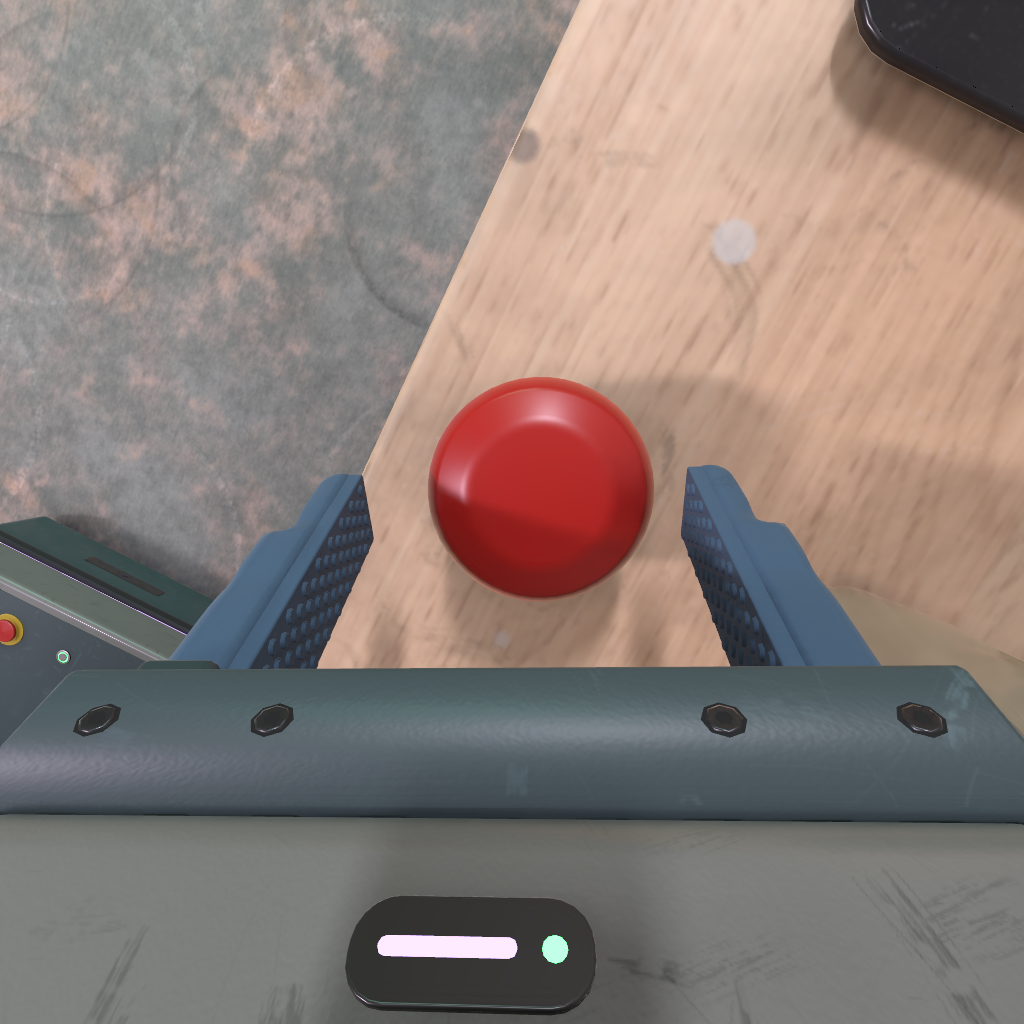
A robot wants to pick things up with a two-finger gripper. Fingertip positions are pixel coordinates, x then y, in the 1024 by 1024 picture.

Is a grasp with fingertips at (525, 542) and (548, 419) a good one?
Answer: No

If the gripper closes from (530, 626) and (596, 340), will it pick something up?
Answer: Yes

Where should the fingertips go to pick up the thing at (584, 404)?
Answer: [[408, 465], [679, 498]]

